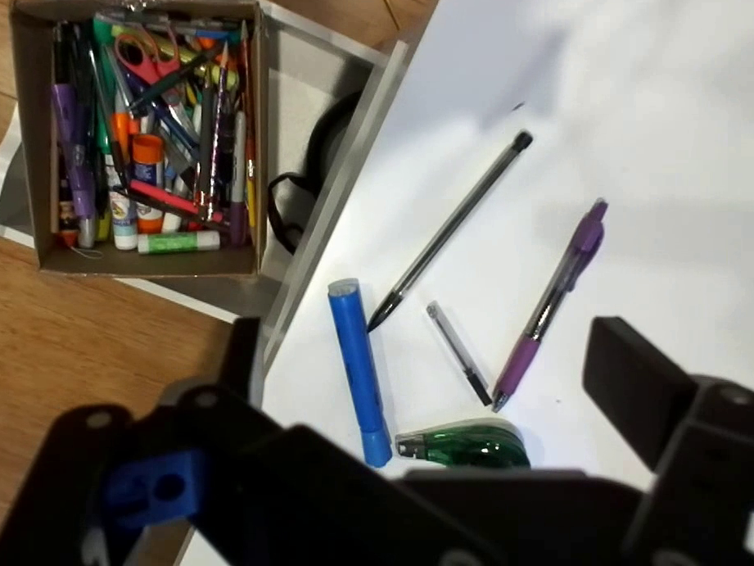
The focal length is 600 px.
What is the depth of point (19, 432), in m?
1.244
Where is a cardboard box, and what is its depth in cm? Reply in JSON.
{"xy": [37, 11], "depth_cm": 49.5}
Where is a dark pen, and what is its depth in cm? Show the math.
Position in the image: (521, 142)
Edge pixels: (368, 328), (528, 132)
Size in the image = √((528 − 368)² + (328 − 132)²) = 253 px
Real size ≈ 14.0 cm
Depth = focal length × real size ÷ size in the image = 600 × 14.0 ÷ 253 = 33.2 cm
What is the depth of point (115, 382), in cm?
121.4
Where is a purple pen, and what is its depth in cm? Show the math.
Position in the image: (587, 239)
Edge pixels: (497, 411), (605, 202)
Size in the image = √((605 − 497)² + (411 − 202)²) = 235 px
Real size ≈ 13.8 cm
Depth = focal length × real size ÷ size in the image = 600 × 13.8 ÷ 235 = 35.2 cm
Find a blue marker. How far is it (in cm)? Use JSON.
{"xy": [343, 290], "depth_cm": 34.8}
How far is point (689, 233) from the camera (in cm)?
34.4
